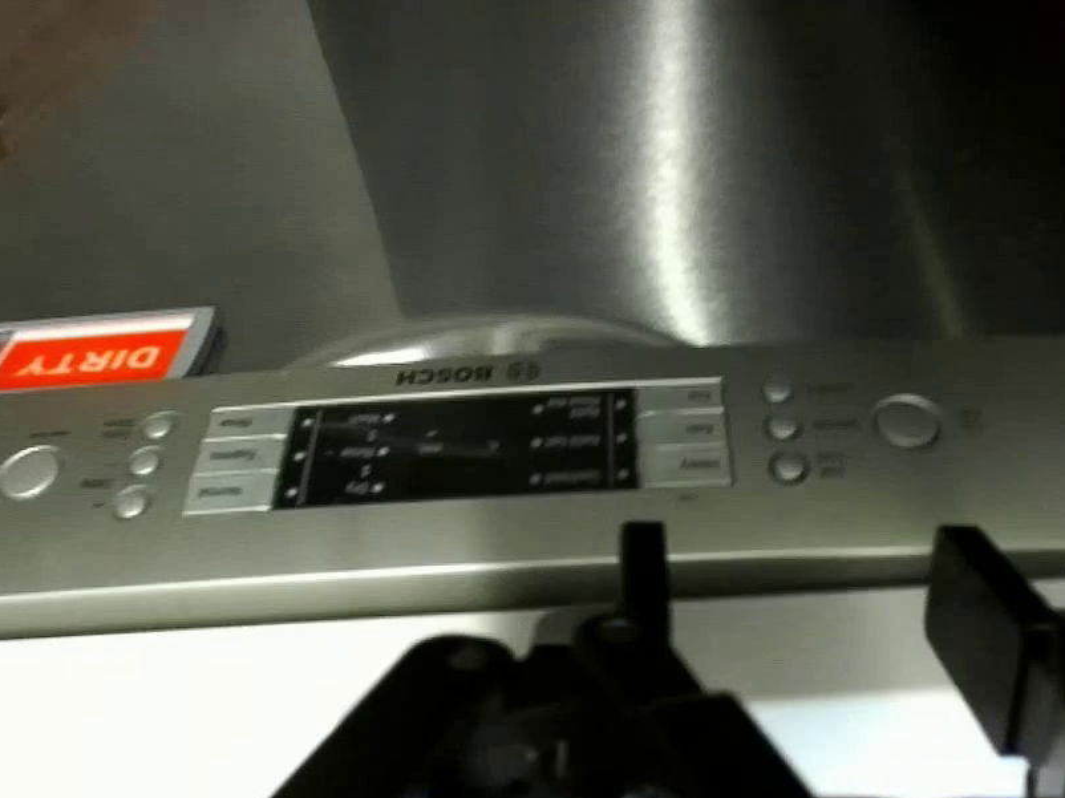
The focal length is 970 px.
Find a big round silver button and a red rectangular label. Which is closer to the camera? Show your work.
Big round silver button: pixel (907, 421), depth ≈ 32.1 cm
Red rectangular label: pixel (82, 360), depth ≈ 38.6 cm
Depths: 32.1 < 38.6
Closer: big round silver button
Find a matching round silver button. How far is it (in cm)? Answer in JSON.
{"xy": [29, 472], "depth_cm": 33.7}
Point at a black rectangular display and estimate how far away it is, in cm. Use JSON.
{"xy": [469, 445], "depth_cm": 32.8}
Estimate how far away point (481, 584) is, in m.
0.302
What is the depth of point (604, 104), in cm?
54.8
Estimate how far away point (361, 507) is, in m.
0.316
